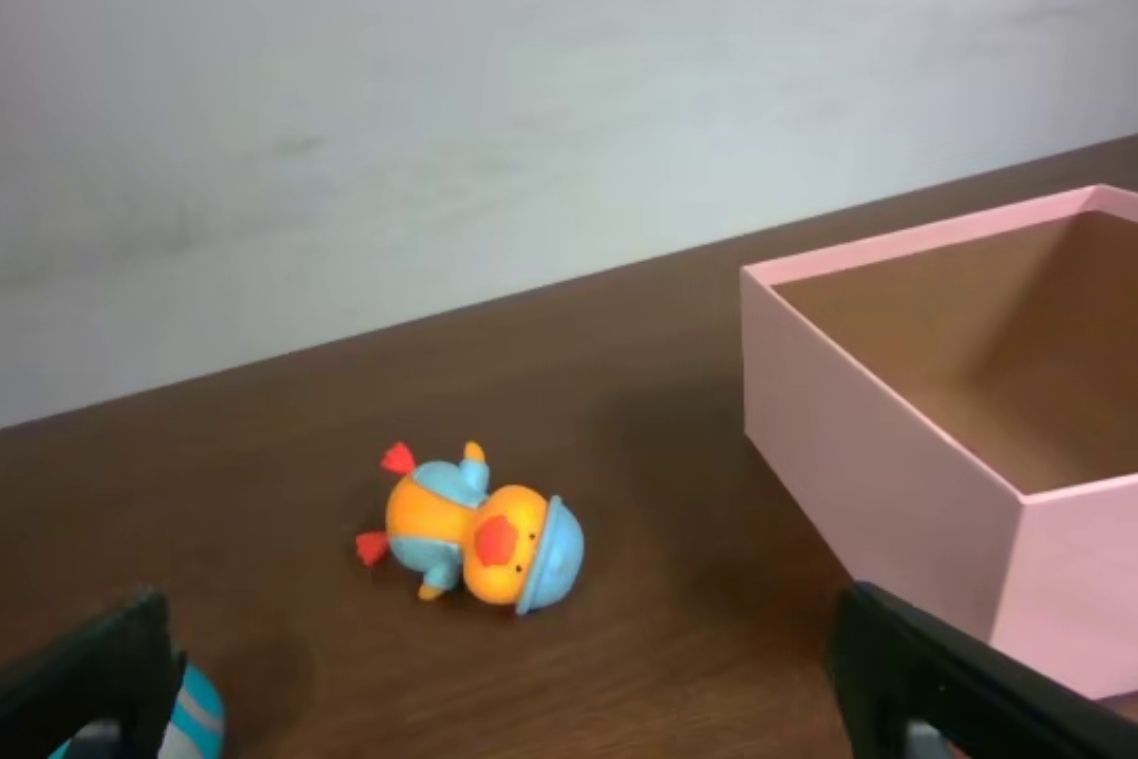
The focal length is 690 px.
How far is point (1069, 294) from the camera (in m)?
0.329
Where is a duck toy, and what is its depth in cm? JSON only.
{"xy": [496, 538], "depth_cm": 29.1}
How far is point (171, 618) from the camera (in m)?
0.353
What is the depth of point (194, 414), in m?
0.547
